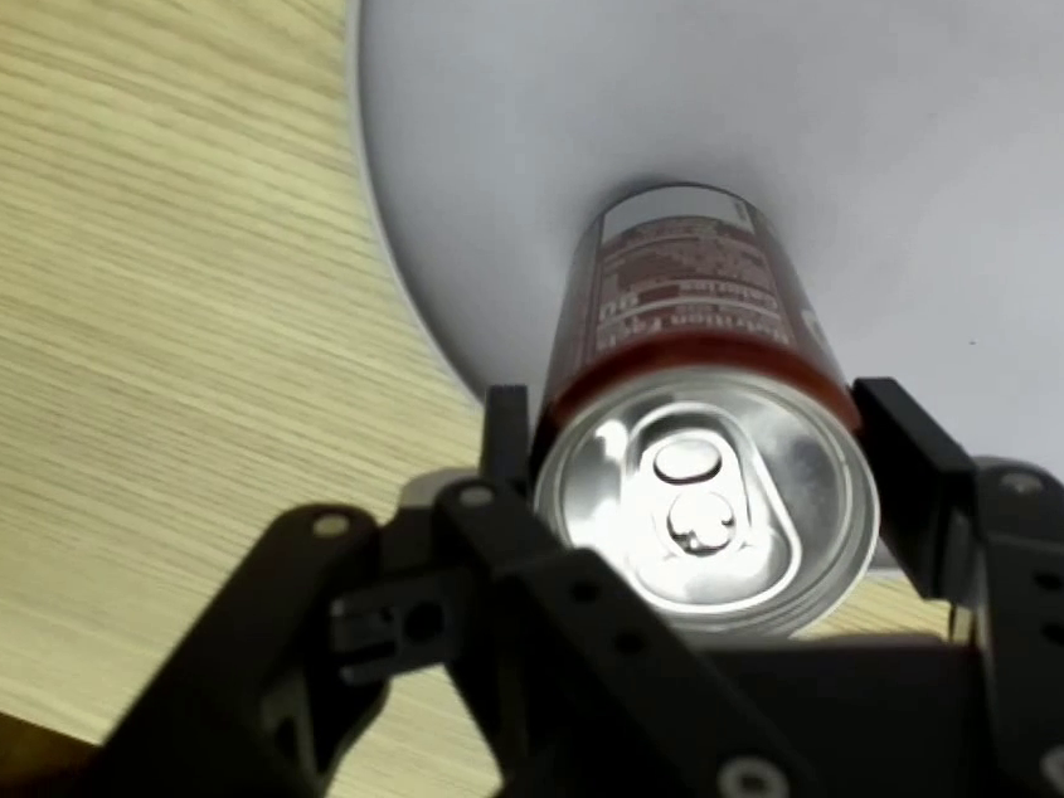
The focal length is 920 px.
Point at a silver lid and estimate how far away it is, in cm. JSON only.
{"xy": [708, 478], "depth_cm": 14.6}
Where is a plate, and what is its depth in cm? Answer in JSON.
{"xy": [994, 78], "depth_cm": 21.8}
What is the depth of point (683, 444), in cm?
14.5
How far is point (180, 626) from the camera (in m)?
0.32
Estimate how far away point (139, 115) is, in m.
0.24
